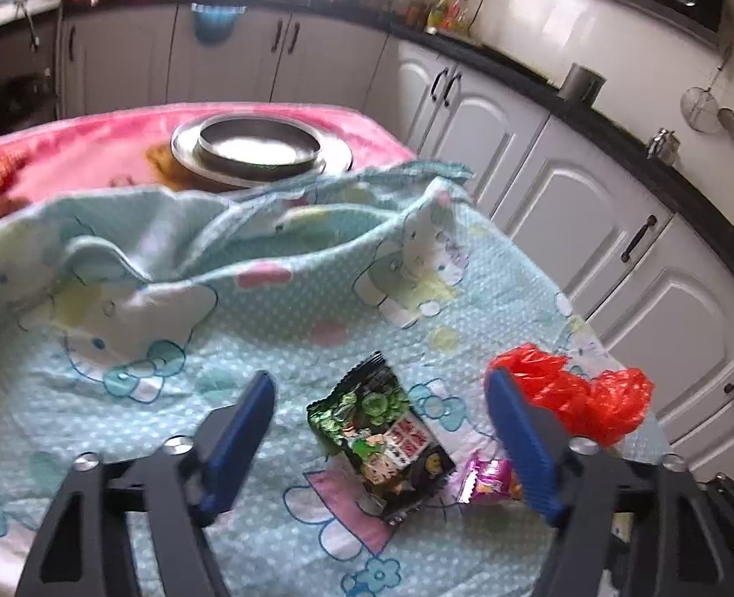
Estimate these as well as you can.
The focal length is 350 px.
the pale blue cartoon-print cloth located at column 276, row 321 distance from viewpoint = 0.197 meters
pixel column 658, row 269 depth (from camera) = 0.539 meters
range offset the dark green foil snack packet located at column 380, row 443 behind pixel column 244, row 458 = 0.077 meters
distance from the dark green foil snack packet located at column 380, row 443 to the pale blue cartoon-print cloth located at column 276, row 321 = 0.090 meters
pixel column 464, row 302 distance from lens = 0.270 meters
pixel column 365, row 247 rearward offset from pixel column 408, row 477 = 0.084 meters
